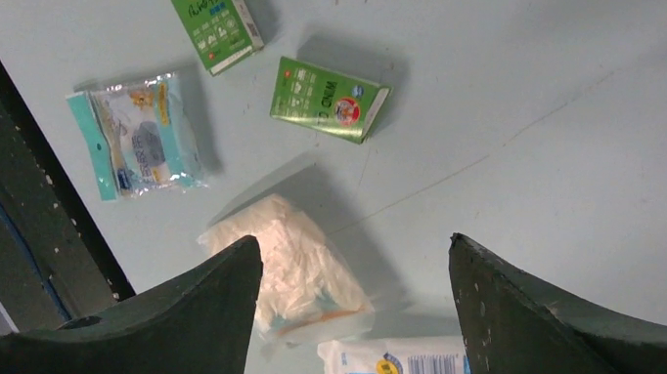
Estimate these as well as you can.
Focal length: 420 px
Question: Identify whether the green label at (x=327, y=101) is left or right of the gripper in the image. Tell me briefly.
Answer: Compared with the jaws, the green label at (x=327, y=101) is off to the left.

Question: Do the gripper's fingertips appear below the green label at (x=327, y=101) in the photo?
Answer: Yes.

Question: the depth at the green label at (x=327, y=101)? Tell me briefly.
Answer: In camera coordinates, the green label at (x=327, y=101) has a depth of 23.1 cm.

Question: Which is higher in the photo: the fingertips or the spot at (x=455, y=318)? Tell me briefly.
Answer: The fingertips are higher in the photo.

